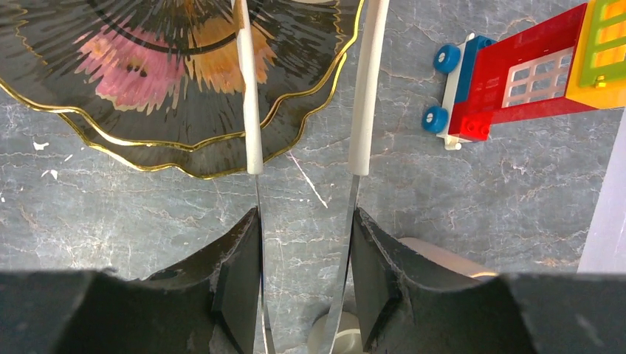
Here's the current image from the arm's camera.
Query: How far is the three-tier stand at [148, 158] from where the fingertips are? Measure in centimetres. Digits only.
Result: 16.5
